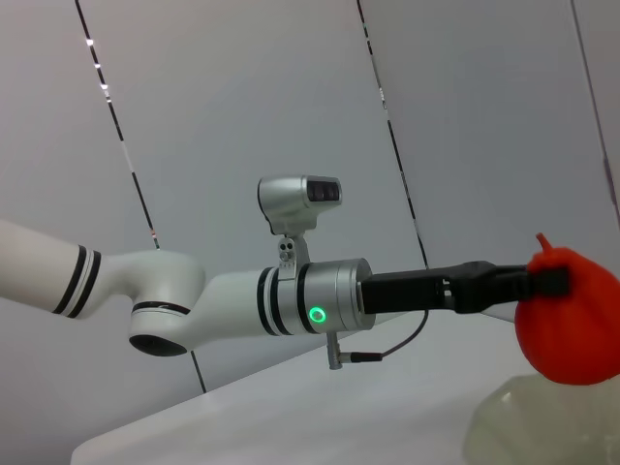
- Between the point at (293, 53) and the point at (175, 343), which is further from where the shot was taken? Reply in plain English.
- the point at (293, 53)
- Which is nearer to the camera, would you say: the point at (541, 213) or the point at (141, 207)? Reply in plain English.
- The point at (541, 213) is nearer the lens.
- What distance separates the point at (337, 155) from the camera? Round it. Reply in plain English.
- Depth: 94 cm.
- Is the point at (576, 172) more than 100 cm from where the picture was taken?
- No.
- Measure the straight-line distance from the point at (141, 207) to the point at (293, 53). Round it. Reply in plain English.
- That's roughly 33 cm.
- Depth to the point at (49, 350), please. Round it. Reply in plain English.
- Estimated at 85 cm.
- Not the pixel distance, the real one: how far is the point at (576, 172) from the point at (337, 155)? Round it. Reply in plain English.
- Looks like 40 cm.
